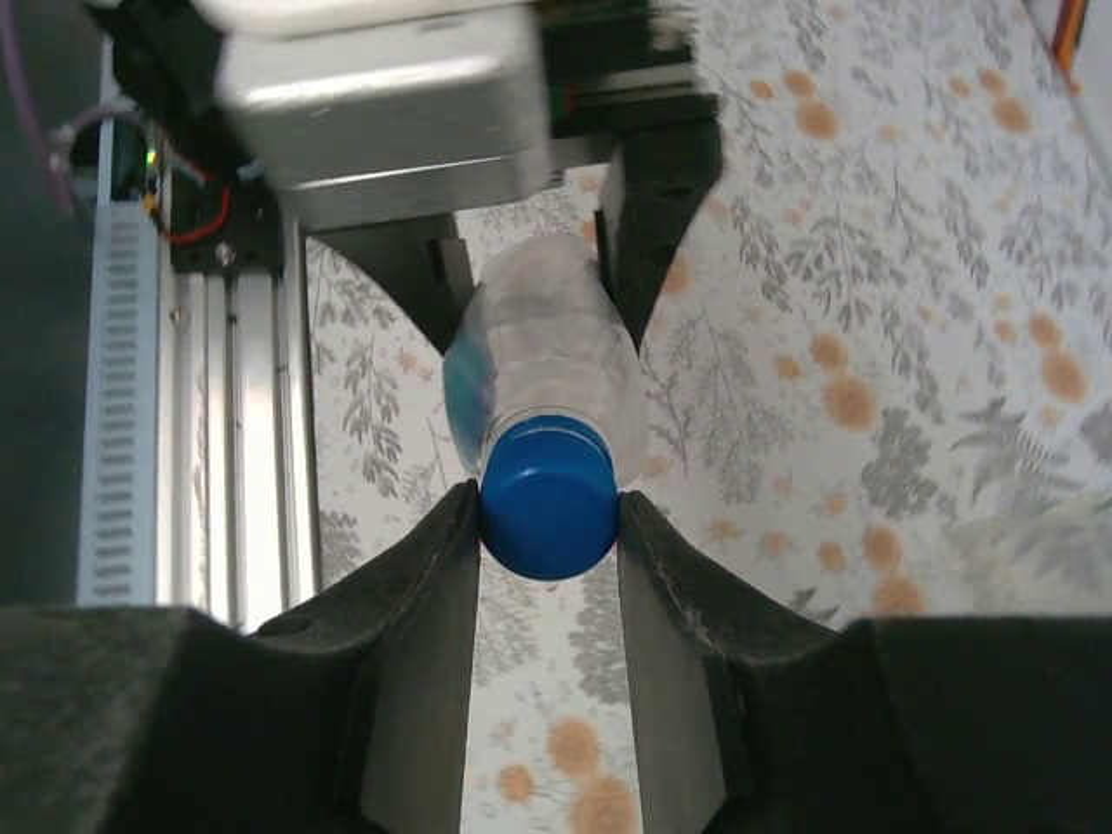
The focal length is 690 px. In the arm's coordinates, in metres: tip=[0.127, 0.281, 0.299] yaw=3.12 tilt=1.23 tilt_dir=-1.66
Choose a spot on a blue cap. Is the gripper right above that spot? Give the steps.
Blue cap: pixel (549, 487)
Spot straight below the gripper: (551, 502)
Error right in the picture: about -0.002 m
Error up in the picture: about 0.001 m
Picture right, in the arm's axes = (cos(yaw), sin(yaw)) = (cos(3.12), sin(3.12)) = (-1.000, 0.022)
Picture up, in the arm's axes = (-sin(yaw), cos(yaw)) = (-0.022, -1.000)
Move = error right * picture right + error up * picture up = -0.002 * (-1.000, 0.022) + 0.001 * (-0.022, -1.000) = (0.002, -0.001) m
Target = tip + move = (0.127, 0.281) + (0.002, -0.001) = (0.129, 0.280) m
Distance to move = sqrt(0.002^2 + (-0.001)^2) = 0.002 m
Lined up (within 0.02 m)? 0.002 < 0.02, so yes
